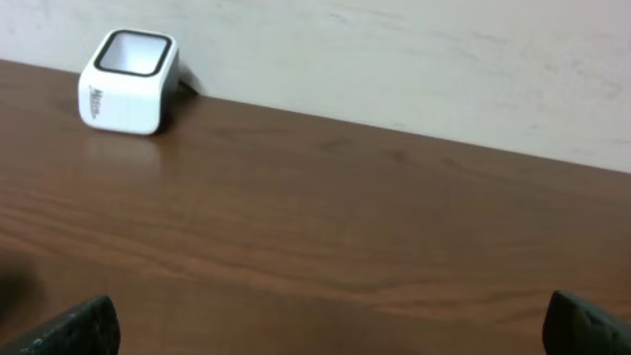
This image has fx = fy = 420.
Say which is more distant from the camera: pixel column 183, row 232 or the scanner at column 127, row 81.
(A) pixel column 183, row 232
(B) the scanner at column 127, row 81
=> B
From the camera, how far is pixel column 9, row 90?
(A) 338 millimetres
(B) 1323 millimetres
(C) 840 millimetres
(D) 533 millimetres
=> D
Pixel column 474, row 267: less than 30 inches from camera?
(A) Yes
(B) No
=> A
